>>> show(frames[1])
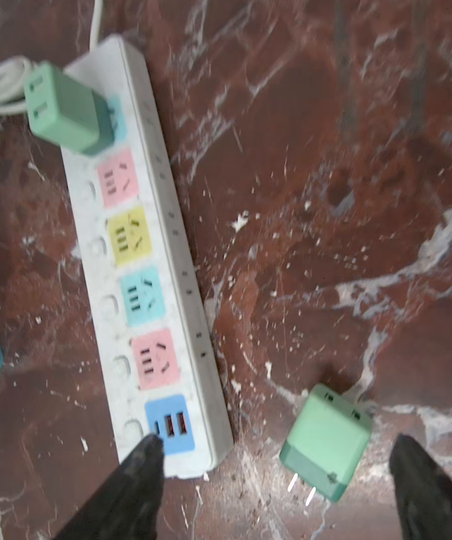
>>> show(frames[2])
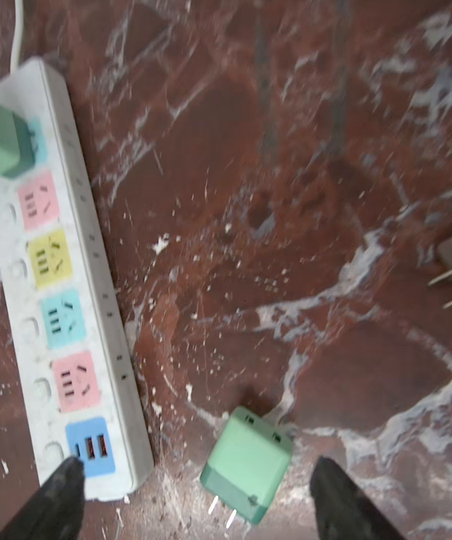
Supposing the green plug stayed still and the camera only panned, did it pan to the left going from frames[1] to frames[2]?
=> no
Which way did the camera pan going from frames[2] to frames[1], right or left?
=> left
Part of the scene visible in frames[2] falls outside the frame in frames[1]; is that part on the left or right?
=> right
